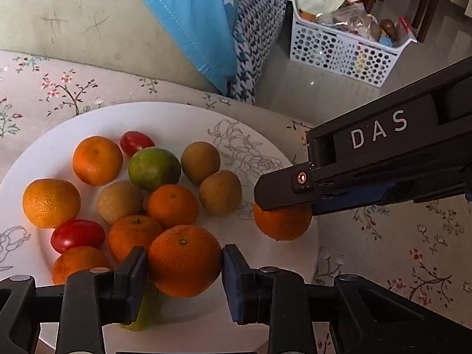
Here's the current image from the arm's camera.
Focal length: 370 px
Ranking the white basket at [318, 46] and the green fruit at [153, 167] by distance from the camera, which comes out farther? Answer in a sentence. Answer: The white basket sits farther back.
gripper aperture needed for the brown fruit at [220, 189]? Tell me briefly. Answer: The brown fruit at [220, 189]: about 0.026 m.
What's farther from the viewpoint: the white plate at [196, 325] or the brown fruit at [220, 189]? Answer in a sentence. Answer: The brown fruit is further away.
